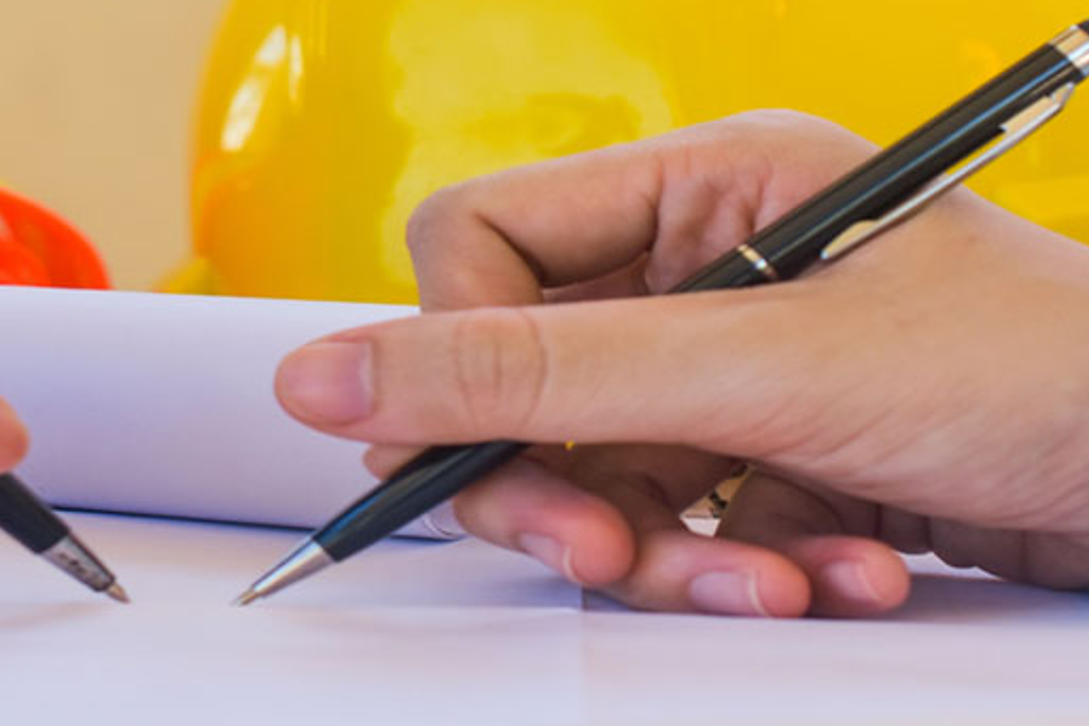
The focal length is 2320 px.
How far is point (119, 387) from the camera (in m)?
0.346
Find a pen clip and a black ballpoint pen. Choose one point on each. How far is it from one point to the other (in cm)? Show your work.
Pen clip: pixel (956, 173), depth ~ 29.0 cm
Black ballpoint pen: pixel (765, 257), depth ~ 29.1 cm
Gap in the image plane ~ 2.6 cm
Depth gap = 29.1 - 29.0 = 0.1 cm
Total distance = sqrt(gap in the image plane**2 + depth gap**2) = sqrt(2.6**2 + 0.1**2) = 2.6 cm
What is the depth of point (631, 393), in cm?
28.1
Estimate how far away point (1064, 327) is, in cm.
29.2
